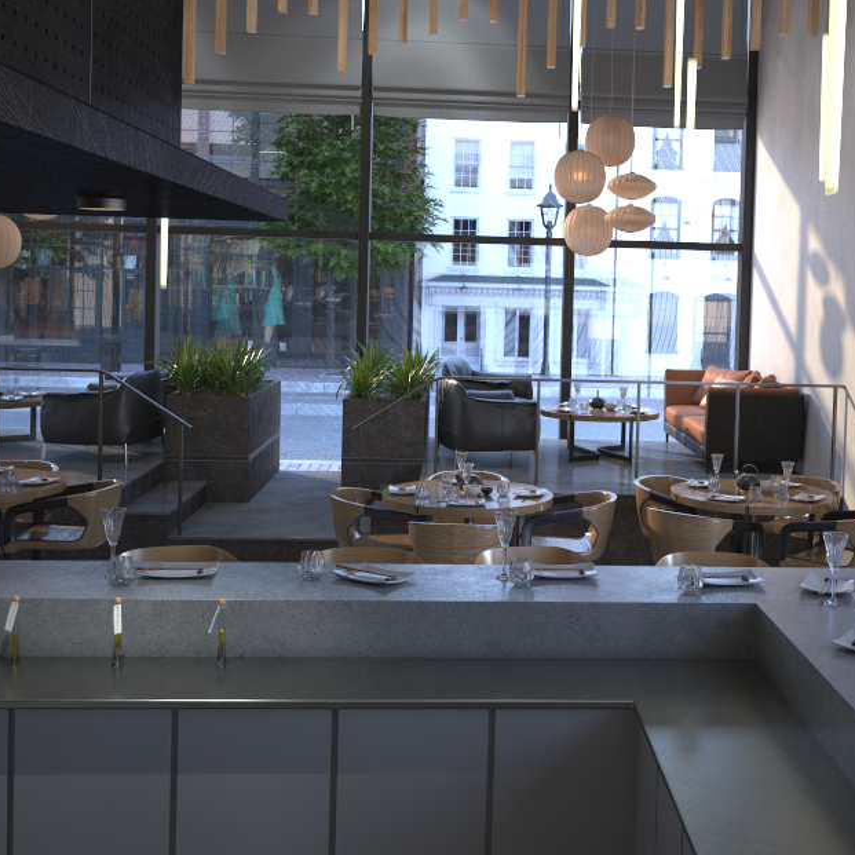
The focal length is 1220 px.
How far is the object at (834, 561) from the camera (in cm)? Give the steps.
Edges: (835, 530), (835, 606)
Real size ≈ 24.4 cm
Size in pixels = 606 - 530 = 76 px
Distance = focal length · real size / size in pixels = 1220 · 24.4 / 76 = 391.7 cm
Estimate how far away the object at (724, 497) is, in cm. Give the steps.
Edges: (706, 497), (746, 498)
Real size ≈ 25.4 cm
Size in pixels = √((746 - 706)² + (498 - 497)²) = 40 px
Distance = focal length · real size / size in pixels = 1220 · 25.4 / 40 = 774.7 cm
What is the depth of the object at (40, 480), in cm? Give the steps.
Edges: (16, 481), (59, 480)
Real size ≈ 27.0 cm
Size in pixels = √((59 - 16)² + (481 - 480)²) = 43 px
Distance = focal length · real size / size in pixels = 1220 · 27.0 / 43 = 766.0 cm
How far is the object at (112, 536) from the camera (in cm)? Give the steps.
Edges: (113, 507), (113, 579)
Real size ≈ 23.7 cm
Size in pixels = 579 - 507 = 72 px
Distance = focal length · real size / size in pixels = 1220 · 23.7 / 72 = 401.6 cm
